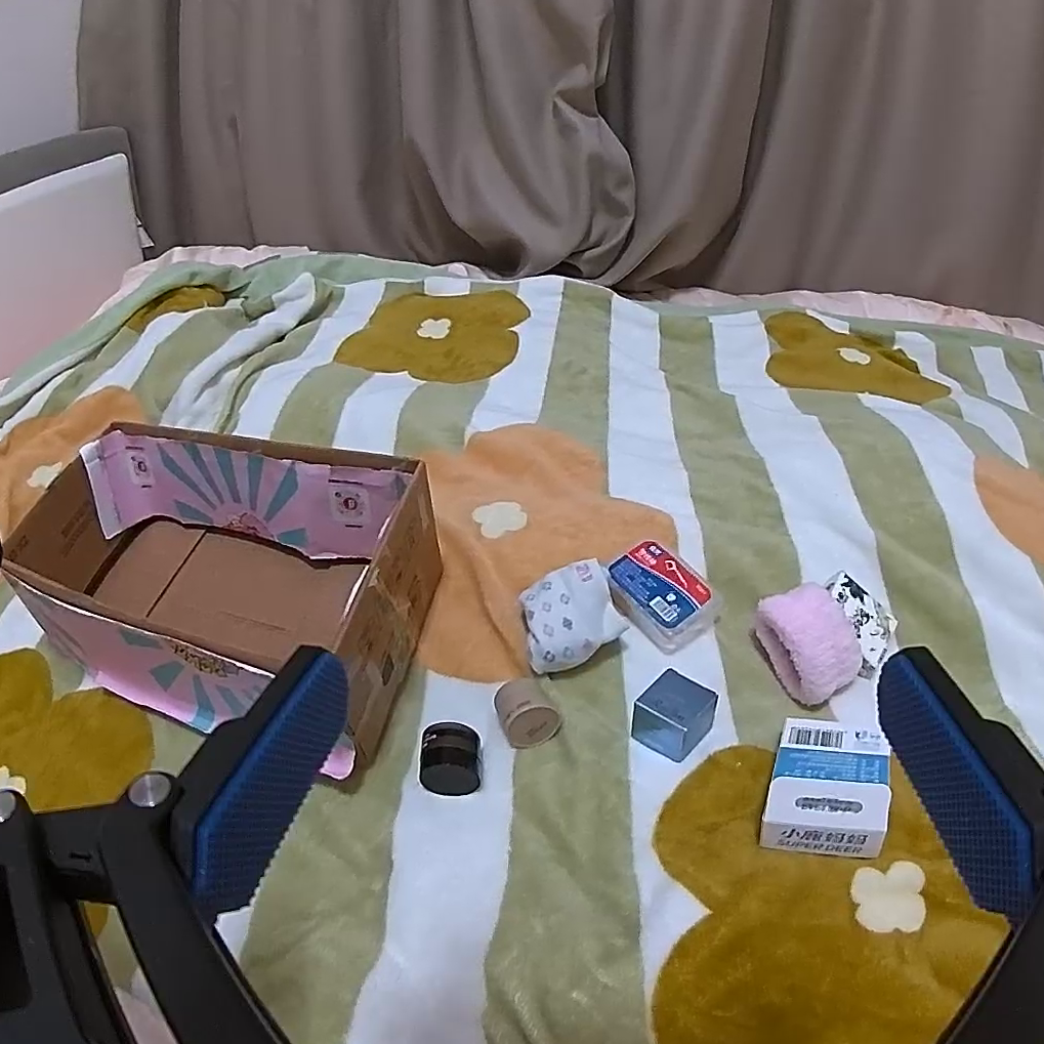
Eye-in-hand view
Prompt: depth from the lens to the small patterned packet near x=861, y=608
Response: around 40.5 centimeters

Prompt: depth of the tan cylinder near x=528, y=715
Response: around 33.6 centimeters

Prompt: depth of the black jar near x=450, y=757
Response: around 30.9 centimeters

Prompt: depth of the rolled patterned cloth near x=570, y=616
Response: around 38.0 centimeters

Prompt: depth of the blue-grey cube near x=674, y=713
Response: around 33.7 centimeters

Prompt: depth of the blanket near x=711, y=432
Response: around 60.7 centimeters

